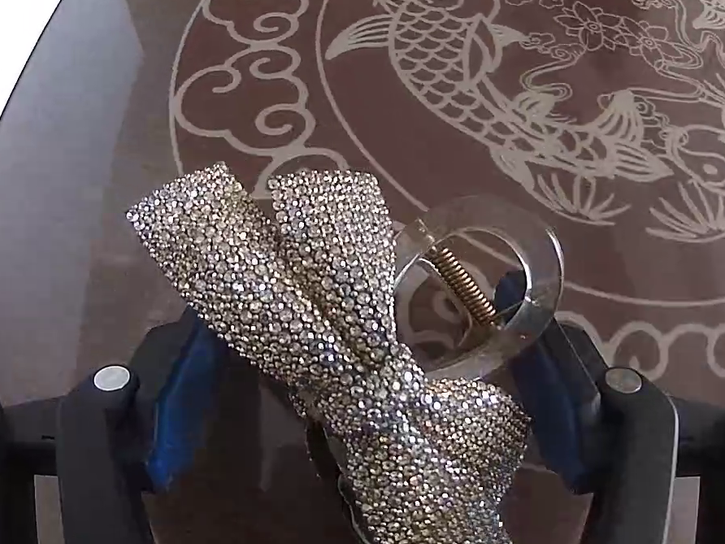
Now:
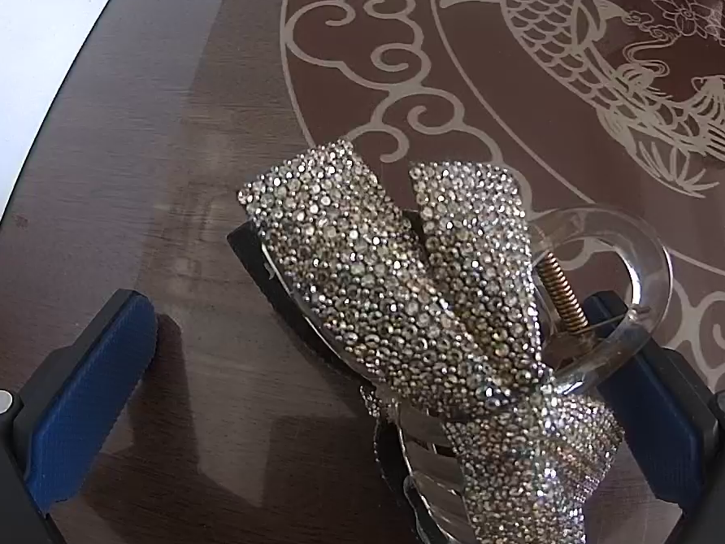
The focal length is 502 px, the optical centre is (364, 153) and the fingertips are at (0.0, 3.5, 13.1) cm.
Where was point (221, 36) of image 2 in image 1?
[117, 113]
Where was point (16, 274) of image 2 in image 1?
out of view
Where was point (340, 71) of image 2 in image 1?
[226, 140]
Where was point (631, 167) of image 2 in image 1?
[529, 203]
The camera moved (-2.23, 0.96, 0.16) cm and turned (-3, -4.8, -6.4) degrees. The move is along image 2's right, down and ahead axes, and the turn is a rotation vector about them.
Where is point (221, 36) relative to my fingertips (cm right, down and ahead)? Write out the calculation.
Match in image 1: (117, 113)
Lens distortion: too large to triangulate
Depth by eye: about 16.8 cm
Right of the camera: about -5.0 cm
Down from the camera: about -4.1 cm
From the fingertips = (right, down, depth) - fingertips = (-5.0, -4.1, 16.8) - (0.0, 3.5, 13.1) = (-5.0, -7.6, 3.7) cm
If I closed now, would that point be between the fingertips? no
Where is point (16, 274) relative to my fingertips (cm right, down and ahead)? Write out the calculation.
Match in image 1: out of view, so can't triangulate
Depth by eye: about 11.6 cm
Right of the camera: about -10.0 cm
Down from the camera: about 3.5 cm
From the fingertips = (right, down, depth) - fingertips = (-10.0, 3.5, 11.6) - (0.0, 3.5, 13.1) = (-10.0, 0.0, -1.5) cm
If I closed now, would that point be between the fingertips? no
